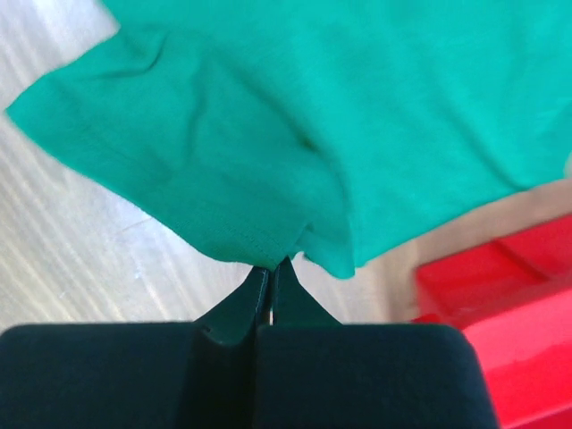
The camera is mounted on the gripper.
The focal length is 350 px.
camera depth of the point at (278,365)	1.3 in.
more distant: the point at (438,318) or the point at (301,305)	The point at (438,318).
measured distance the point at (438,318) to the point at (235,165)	6.3 in.
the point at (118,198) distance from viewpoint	7.9 in.
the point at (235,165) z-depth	7.4 in.
